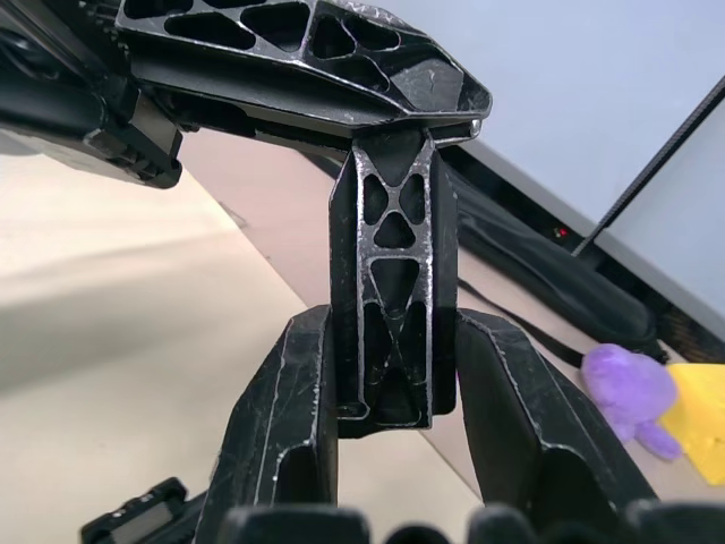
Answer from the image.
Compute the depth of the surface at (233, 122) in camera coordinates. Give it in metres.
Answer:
0.102 m
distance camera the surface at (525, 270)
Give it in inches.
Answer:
19.8 in
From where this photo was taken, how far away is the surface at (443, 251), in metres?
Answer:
0.096 m
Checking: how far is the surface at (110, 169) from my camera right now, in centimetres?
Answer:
10.5 cm
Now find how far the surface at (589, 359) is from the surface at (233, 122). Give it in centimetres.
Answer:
40.1 cm
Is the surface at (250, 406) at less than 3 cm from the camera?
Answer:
nope
